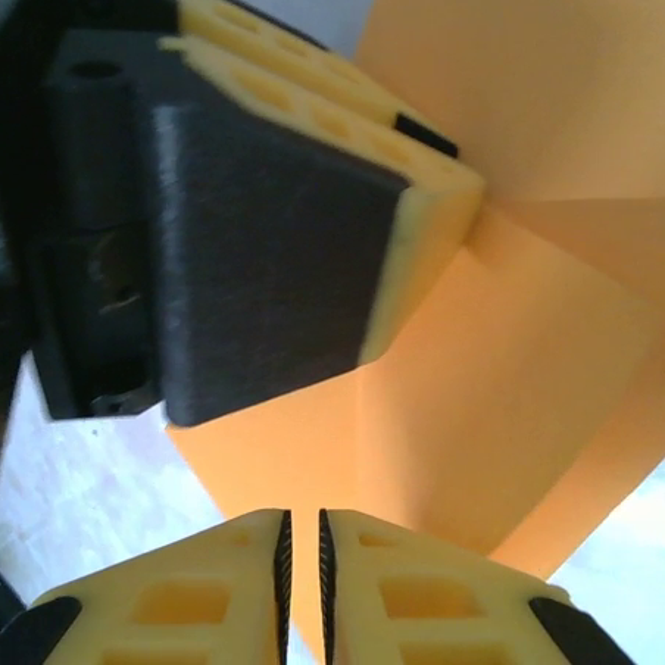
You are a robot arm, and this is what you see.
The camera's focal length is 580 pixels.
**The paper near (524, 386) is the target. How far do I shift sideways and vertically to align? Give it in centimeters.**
right by 4.6 centimeters; up by 0.6 centimeters

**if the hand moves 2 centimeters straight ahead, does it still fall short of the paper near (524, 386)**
yes

